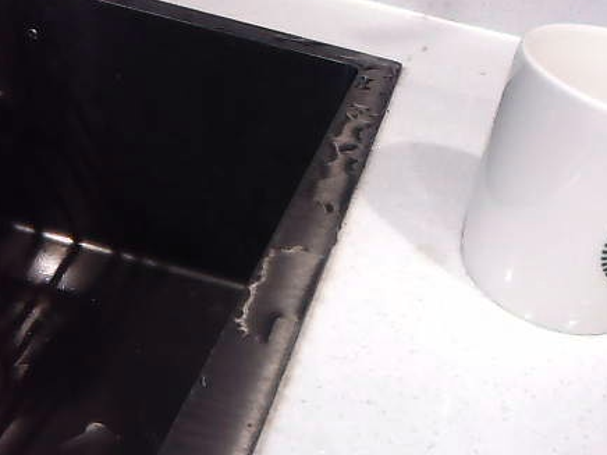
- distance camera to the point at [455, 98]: 15.5 inches.
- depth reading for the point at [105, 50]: 17.3 inches.
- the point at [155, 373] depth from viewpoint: 17.6 inches.
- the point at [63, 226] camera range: 21.0 inches.
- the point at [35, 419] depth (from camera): 16.3 inches.
